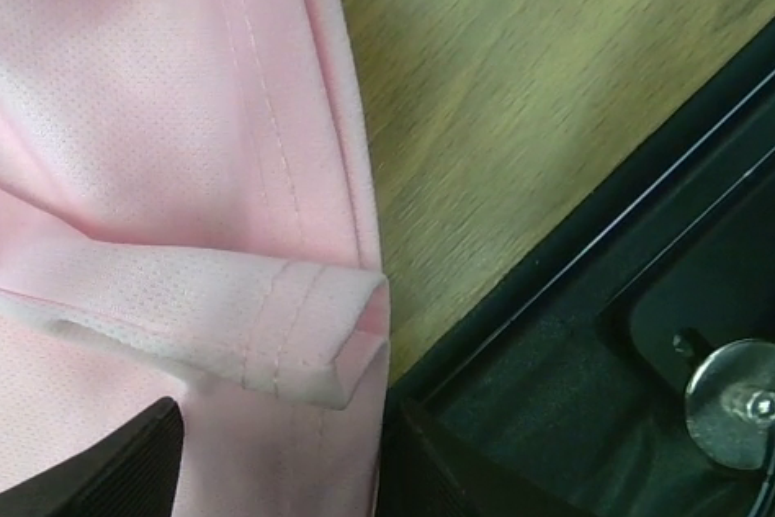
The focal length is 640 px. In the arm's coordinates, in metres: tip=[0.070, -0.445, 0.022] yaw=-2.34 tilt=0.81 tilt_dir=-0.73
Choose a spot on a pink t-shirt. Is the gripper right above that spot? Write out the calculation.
Pink t-shirt: at (80, 192)
Spot straight below the gripper: (284, 415)
Offset right in the picture ≈ -0.046 m
Offset up in the picture ≈ 0.052 m
Picture right, in the arm's axes = (cos(yaw), sin(yaw)) = (cos(-2.34), sin(-2.34)) = (-0.696, -0.718)
Picture up, in the arm's axes = (-sin(yaw), cos(yaw)) = (0.718, -0.696)
Move = offset right × picture right + offset up × picture up = -0.046 × (-0.696, -0.718) + 0.052 × (0.718, -0.696) = (0.069, -0.003) m
New position = tip + move = (0.070, -0.445) + (0.069, -0.003) = (0.139, -0.448) m
Distance to move = √(0.069² + (-0.003)²) = 0.069 m
Lined up (within 0.02 m)? 0.069 ≥ 0.02, so no
